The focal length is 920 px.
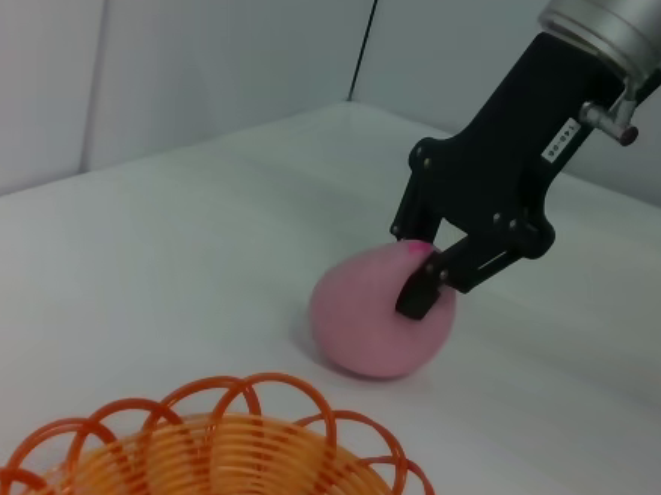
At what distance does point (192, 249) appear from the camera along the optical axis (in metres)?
0.53

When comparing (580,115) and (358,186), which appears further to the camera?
(358,186)

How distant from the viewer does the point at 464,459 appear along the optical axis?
0.41 metres

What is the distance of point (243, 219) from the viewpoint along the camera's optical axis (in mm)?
586

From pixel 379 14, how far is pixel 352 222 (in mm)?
342

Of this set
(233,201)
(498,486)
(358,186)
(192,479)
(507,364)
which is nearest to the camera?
(192,479)

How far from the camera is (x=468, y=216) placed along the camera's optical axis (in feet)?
1.33

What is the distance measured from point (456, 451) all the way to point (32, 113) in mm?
307

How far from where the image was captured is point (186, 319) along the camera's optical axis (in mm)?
455

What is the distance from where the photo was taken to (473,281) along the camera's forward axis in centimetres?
41.3

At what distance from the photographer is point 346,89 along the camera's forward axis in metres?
0.91

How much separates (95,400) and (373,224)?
0.29 metres

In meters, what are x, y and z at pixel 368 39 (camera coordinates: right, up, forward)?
(0.038, 0.205, 0.904)

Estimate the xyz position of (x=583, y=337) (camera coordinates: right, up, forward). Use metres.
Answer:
(0.146, -0.052, 0.547)

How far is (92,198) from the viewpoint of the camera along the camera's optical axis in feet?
1.83

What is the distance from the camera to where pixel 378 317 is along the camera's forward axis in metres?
0.43

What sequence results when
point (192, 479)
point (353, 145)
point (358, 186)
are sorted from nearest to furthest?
point (192, 479)
point (358, 186)
point (353, 145)

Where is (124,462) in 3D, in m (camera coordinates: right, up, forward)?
(-0.068, -0.071, 0.303)

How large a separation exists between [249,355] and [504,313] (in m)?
0.18

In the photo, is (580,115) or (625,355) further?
(625,355)

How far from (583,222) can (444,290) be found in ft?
1.13

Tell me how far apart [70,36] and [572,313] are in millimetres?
344

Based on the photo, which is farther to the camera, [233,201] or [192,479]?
[233,201]
